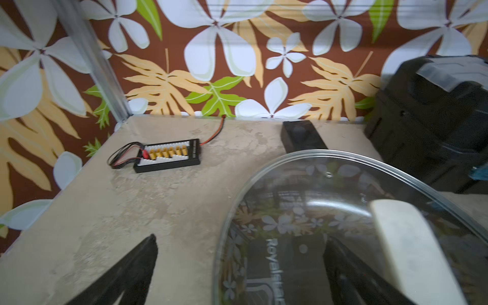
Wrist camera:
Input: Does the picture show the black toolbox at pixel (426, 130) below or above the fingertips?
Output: Above.
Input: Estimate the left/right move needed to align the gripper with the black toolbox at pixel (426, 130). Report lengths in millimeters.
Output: 305mm to the right.
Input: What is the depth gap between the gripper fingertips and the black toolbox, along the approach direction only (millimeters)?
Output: Approximately 202mm.
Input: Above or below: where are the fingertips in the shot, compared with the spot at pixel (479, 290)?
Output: Above.
